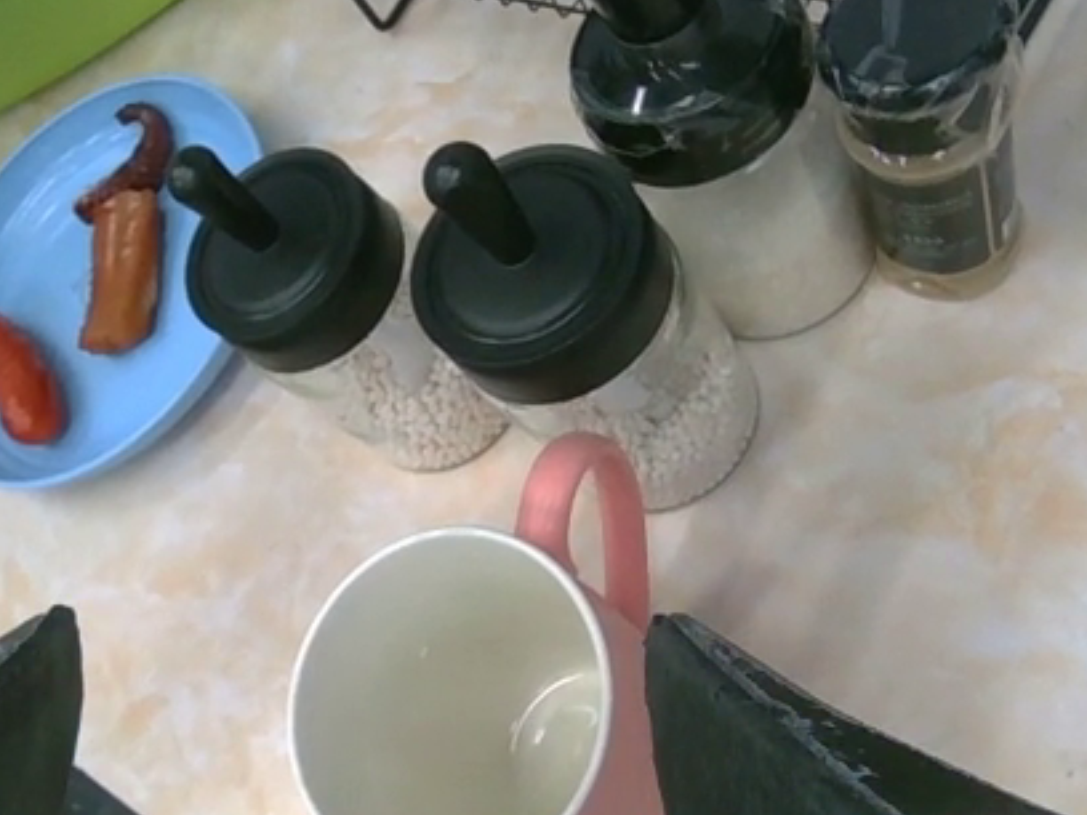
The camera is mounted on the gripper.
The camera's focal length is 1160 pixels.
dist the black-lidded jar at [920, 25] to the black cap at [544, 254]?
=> About 9.6cm apart.
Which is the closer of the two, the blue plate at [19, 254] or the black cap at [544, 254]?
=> It looks like the black cap is nearer.
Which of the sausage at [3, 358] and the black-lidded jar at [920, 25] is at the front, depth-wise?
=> The black-lidded jar is in front.
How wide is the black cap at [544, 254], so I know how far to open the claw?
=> 6.5cm wide.
